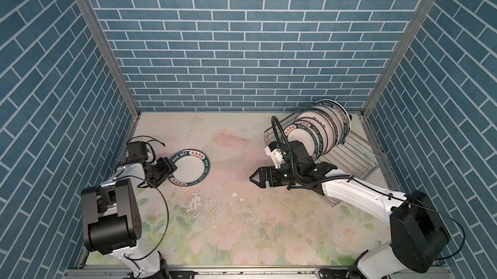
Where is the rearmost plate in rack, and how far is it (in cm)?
(329, 100), 100.6 cm
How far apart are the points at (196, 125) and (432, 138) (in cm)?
95.8
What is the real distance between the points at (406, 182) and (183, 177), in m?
0.905
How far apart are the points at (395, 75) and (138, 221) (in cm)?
113.0
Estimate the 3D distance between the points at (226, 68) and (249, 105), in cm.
25.0
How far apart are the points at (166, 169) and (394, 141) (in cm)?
95.8
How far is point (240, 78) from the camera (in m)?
1.113
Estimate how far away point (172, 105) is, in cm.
124.1
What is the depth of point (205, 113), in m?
1.241
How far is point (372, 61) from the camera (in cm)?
105.0
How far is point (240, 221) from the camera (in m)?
0.882
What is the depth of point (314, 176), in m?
0.623
